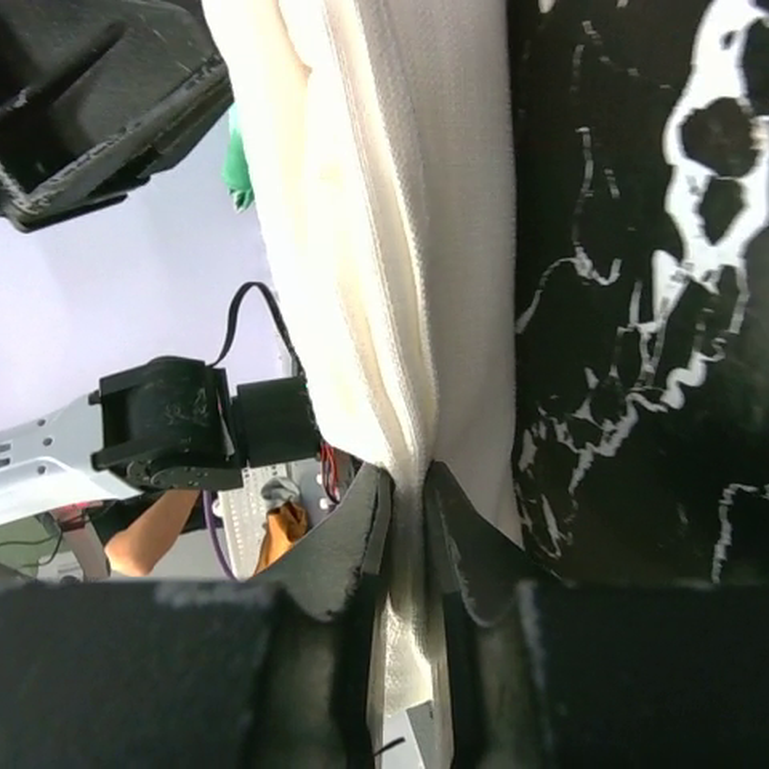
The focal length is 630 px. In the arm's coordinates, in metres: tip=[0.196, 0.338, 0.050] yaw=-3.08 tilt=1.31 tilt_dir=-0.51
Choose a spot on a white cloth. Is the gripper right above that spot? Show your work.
White cloth: at (372, 103)
Spot straight below the gripper: (558, 450)
Gap right in the image ~ -0.001 m
Gap up in the image ~ 0.080 m
Image right, in the arm's axes = (cos(yaw), sin(yaw)) = (cos(-3.08), sin(-3.08)) = (-0.998, -0.062)
Image up, in the arm's axes = (-sin(yaw), cos(yaw)) = (0.062, -0.998)
Move = gap right * image right + gap up * image up = -0.001 * (-0.998, -0.062) + 0.080 * (0.062, -0.998) = (0.006, -0.080) m
New position = tip + move = (0.196, 0.338) + (0.006, -0.080) = (0.202, 0.258) m
Length of the move = sqrt(0.006**2 + (-0.080)**2) = 0.080 m
Lined up (within 0.02 m)? 0.080 >= 0.02, so no
